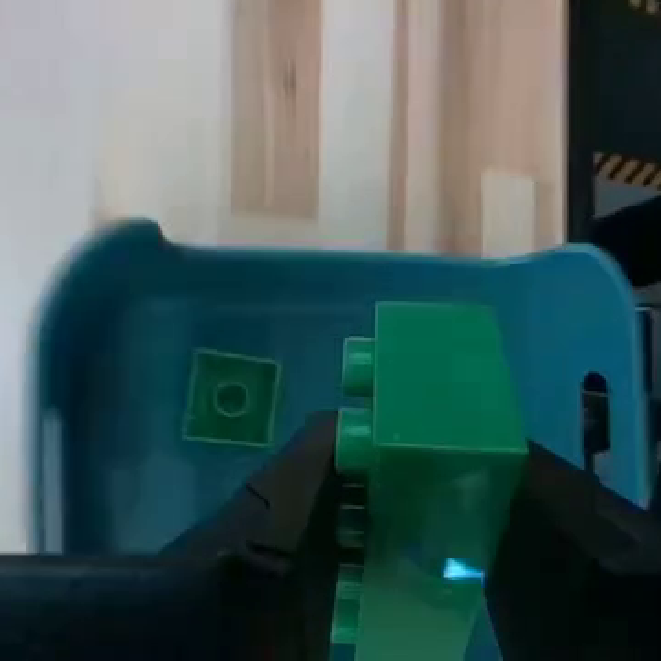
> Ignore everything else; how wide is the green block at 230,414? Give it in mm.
33
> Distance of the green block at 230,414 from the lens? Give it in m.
0.227
